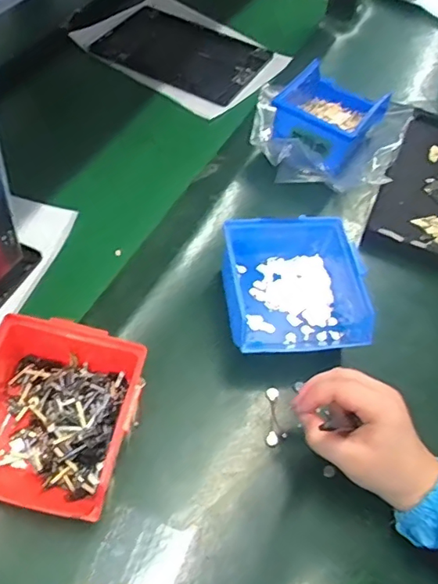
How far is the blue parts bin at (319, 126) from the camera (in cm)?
64.0
